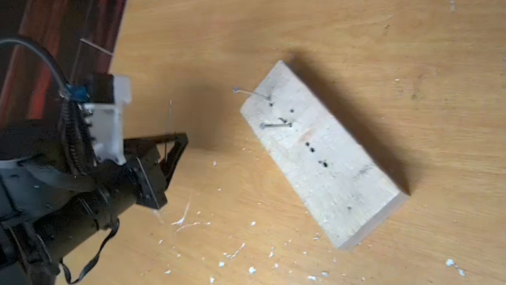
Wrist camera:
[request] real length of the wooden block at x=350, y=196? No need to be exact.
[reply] 20 cm.
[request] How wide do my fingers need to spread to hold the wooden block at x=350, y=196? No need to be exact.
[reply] 8 cm.
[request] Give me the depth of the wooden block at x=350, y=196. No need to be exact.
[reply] 33 cm.
